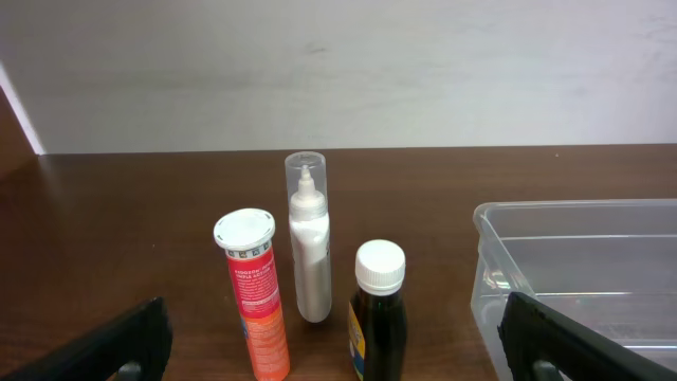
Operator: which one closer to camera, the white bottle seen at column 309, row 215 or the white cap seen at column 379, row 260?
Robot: Between the white bottle seen at column 309, row 215 and the white cap seen at column 379, row 260, the one closer to the camera is the white cap.
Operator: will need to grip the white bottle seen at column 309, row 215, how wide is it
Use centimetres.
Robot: To grasp the white bottle seen at column 309, row 215, the gripper must open about 2.8 centimetres.
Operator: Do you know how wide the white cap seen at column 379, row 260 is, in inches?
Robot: A gripper closing on the white cap seen at column 379, row 260 needs an opening of about 1.1 inches.
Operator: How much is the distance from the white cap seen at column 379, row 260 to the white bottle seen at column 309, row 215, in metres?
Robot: In the real scene, the white cap seen at column 379, row 260 and the white bottle seen at column 309, row 215 are separated by 0.074 metres, point to point.
